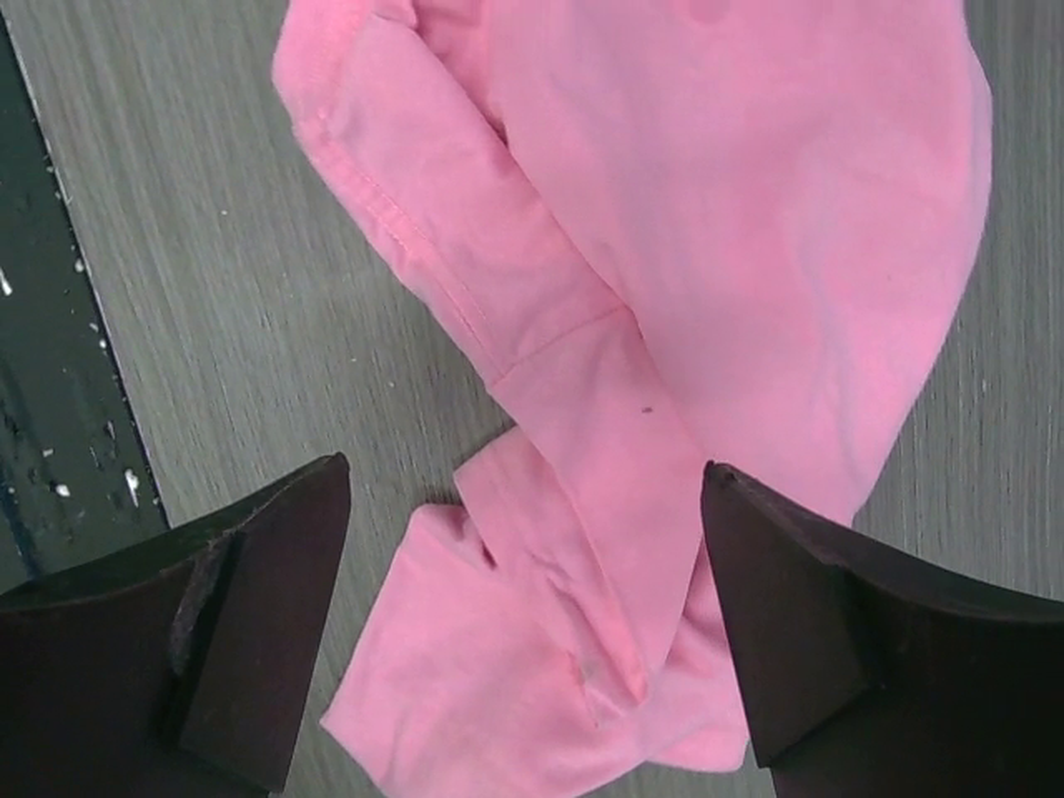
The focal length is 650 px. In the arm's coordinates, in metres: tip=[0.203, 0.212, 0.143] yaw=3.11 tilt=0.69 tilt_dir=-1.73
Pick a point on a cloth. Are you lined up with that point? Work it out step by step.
Cloth: at (770, 148)
Spot straight below the gripper: (501, 398)
Offset right in the image ≈ 0.099 m
Offset up in the image ≈ 0.091 m
Image right, in the arm's axes = (cos(yaw), sin(yaw)) = (cos(3.11), sin(3.11)) = (-1.000, 0.032)
Image up, in the arm's axes = (-sin(yaw), cos(yaw)) = (-0.032, -1.000)
Move = offset right × image right + offset up × image up = 0.099 × (-1.000, 0.032) + 0.091 × (-0.032, -1.000) = (-0.102, -0.088) m
Target = tip + move = (0.203, 0.212) + (-0.102, -0.088) = (0.101, 0.124) m
Length of the move = √((-0.102)² + (-0.088)²) = 0.135 m
Lined up (within 0.02 m)? 0.135 ≥ 0.02, so no
